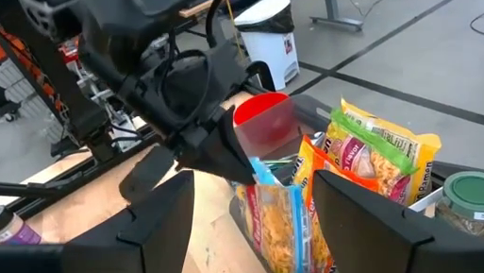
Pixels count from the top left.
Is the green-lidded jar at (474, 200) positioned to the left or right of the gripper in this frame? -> right
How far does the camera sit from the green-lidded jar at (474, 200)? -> ~251 millimetres
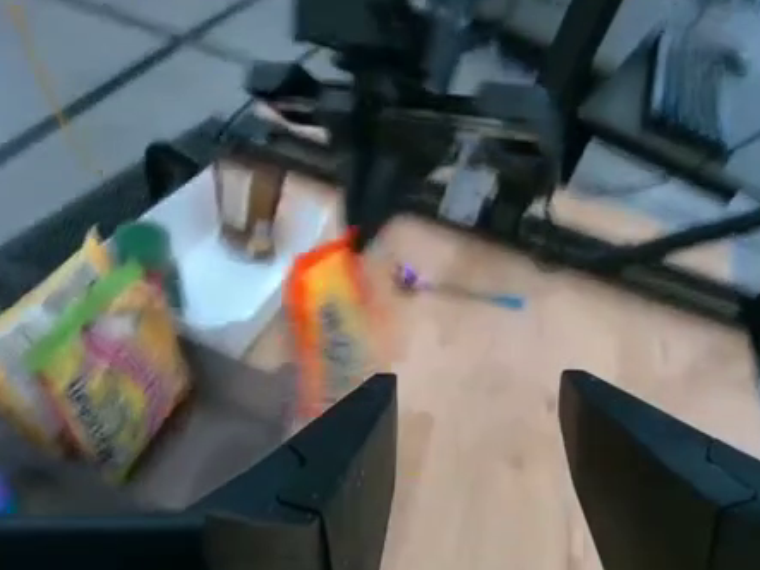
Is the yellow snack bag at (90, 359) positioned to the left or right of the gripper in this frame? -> left
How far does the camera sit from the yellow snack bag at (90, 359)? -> ~362 millimetres
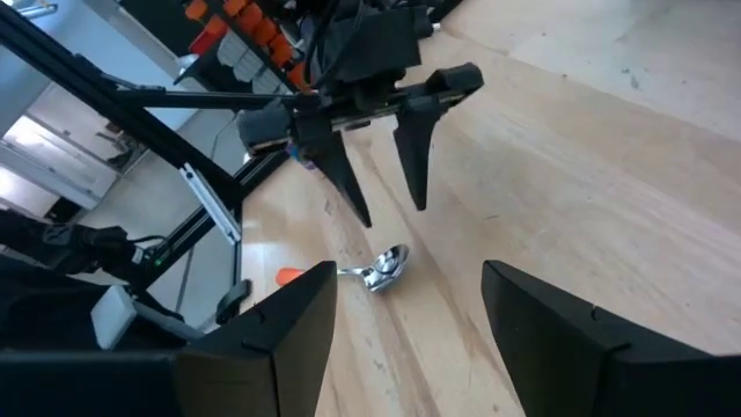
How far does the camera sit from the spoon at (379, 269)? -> ~314 millimetres
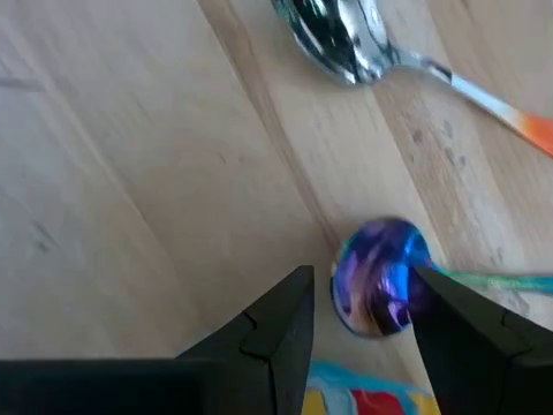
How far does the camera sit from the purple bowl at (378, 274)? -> ~119 millimetres
